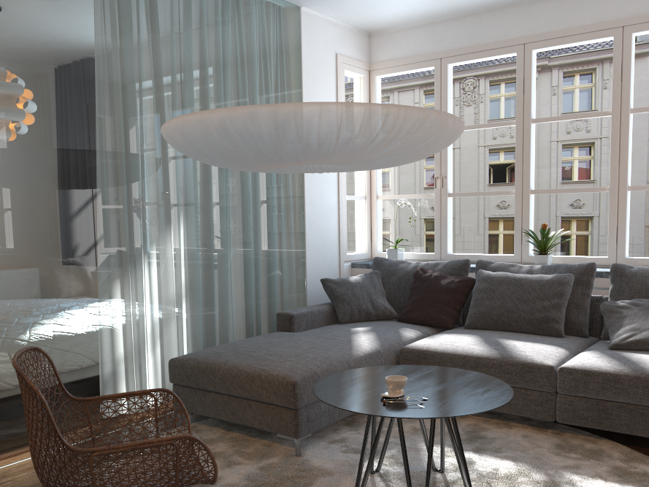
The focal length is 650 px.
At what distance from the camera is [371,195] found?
582 centimetres

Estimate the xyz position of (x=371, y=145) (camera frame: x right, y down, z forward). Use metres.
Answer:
(0.20, -0.41, 2.73)

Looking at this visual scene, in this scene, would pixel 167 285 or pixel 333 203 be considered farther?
pixel 333 203

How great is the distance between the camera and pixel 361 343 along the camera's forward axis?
390 centimetres

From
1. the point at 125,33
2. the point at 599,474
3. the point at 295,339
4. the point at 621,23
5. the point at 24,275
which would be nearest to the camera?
the point at 599,474

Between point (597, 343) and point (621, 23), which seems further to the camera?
point (621, 23)

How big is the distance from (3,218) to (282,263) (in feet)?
6.92

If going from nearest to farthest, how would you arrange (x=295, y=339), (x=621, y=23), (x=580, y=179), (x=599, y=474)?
(x=599, y=474) → (x=295, y=339) → (x=621, y=23) → (x=580, y=179)

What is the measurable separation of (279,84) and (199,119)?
2.23m

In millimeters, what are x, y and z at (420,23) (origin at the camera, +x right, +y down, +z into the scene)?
(790, -1808, 5451)

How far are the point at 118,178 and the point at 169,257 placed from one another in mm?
580

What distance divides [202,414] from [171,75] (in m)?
2.04

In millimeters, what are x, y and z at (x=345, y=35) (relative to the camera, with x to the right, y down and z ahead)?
(176, -1720, 5475)

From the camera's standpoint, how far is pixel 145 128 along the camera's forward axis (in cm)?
385

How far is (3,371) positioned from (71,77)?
1.55 m

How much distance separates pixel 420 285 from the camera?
4649 mm

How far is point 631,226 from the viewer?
54.5 metres

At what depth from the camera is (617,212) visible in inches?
181

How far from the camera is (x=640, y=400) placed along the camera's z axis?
312cm

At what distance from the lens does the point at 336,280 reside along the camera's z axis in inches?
191

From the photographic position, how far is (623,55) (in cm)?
454

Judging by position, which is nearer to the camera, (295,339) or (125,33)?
(125,33)

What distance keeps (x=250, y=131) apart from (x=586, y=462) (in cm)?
220
